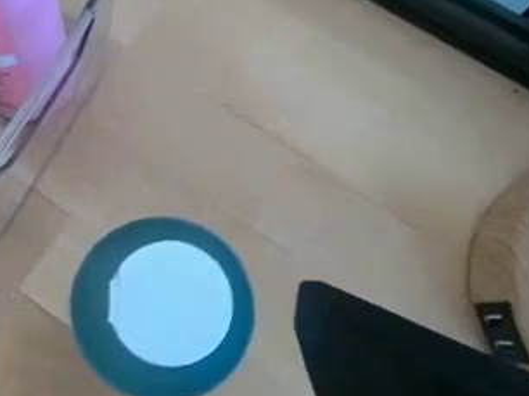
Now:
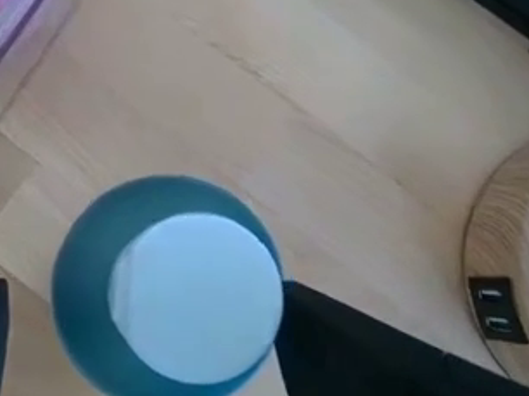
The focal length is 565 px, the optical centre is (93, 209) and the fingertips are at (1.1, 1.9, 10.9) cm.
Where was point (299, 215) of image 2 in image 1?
[311, 252]
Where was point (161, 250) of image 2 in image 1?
[142, 269]
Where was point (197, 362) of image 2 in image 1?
[172, 348]
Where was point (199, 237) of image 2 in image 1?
[169, 258]
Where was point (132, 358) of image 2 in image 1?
[124, 351]
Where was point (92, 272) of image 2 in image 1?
[95, 293]
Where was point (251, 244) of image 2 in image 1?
[206, 262]
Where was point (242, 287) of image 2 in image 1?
[202, 293]
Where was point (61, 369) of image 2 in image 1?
[95, 393]
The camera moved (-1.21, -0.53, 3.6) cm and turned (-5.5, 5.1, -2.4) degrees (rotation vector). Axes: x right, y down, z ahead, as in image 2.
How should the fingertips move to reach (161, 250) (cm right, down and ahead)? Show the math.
In image 1: (142, 269)
Lens distortion: small
Without the rotation = (142, 269) rotated by (5.5, -5.1, 2.4) degrees = (90, 215)
Parallax in x = 90 - 161 = -71 px
Pixels from centre = 90 - 93 = -3 px
Depth = (focal length * move right - pixels from centre * move ahead) / parallax = (565 * (-1.21) - (-3) * 3.6) / (-71) = (-683.65 - (-10.8)) / (-71) = -672.85 / (-71) = 9.5 cm
Right of the camera = (x - centre x) * depth / focal length = (161 - 93) * 9.5 / 565 = 1.1 cm
Down from the camera = (y - centre y) * depth / focal length = (250 - 209) * 9.5 / 565 = 0.7 cm
Offset = (right, down, depth) - fingertips = (1.1, 0.7, 9.5) - (1.1, 1.9, 10.9) = (0.0, -1.2, -1.4) cm
Would the fingertips close on that exact spot? maybe
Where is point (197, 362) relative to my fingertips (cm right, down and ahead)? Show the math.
In image 1: (172, 348)
Lens distortion: small
Without the rotation = (172, 348) rotated by (5.5, -5.1, 2.4) degrees = (116, 293)
Parallax in x = 116 - 197 = -81 px
Pixels from centre = 116 - 93 = 23 px
Depth = (focal length * move right - pixels from centre * move ahead) / parallax = (565 * (-1.21) - 23 * 3.6) / (-81) = (-683.65 - 82.8) / (-81) = -766.45 / (-81) = 9.5 cm
Right of the camera = (x - centre x) * depth / focal length = (197 - 93) * 9.5 / 565 = 1.7 cm
Down from the camera = (y - centre y) * depth / focal length = (362 - 209) * 9.5 / 565 = 2.6 cm
Offset = (right, down, depth) - fingertips = (1.7, 2.6, 9.5) - (1.1, 1.9, 10.9) = (0.6, 0.7, -1.4) cm
Would the fingertips close on that exact spot? yes
